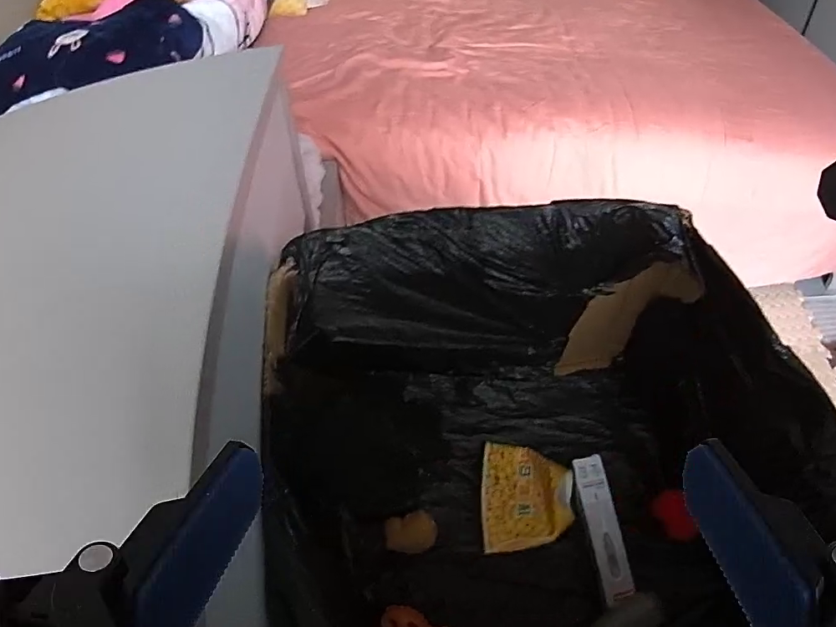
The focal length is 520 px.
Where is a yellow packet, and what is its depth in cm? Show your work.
Location: (525, 491)
Edges: (481, 497), (570, 497)
Size in the image = 570 − 481 = 89 px
Real size ≈ 7.8 cm
Depth = focal length × real size / size in the image = 520 × 7.8 / 89 = 45.6 cm
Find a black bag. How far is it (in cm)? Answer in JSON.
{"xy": [428, 337], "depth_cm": 42.2}
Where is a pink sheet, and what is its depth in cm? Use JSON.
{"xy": [479, 88], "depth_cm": 85.1}
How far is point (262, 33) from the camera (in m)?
0.942
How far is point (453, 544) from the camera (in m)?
0.411
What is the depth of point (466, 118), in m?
0.799
